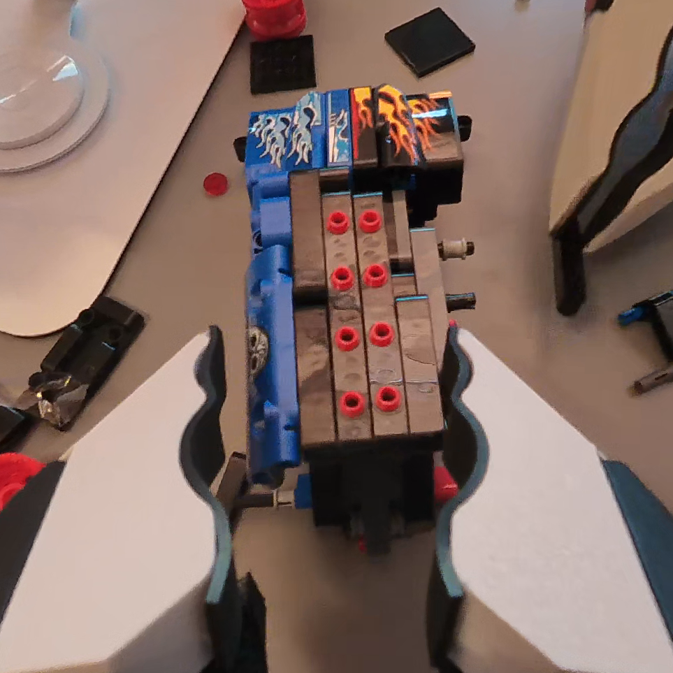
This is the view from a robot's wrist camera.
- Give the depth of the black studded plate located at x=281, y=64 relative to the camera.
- 11.6 inches.
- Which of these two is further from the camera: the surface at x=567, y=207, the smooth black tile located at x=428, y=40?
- The smooth black tile located at x=428, y=40.
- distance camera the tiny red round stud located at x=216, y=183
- 10.4 inches.
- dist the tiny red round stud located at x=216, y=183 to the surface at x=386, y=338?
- 6.5 inches.
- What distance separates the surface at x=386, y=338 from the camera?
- 5.1 inches.
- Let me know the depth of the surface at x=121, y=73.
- 11.8 inches.
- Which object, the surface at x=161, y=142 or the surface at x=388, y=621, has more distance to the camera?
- The surface at x=161, y=142.
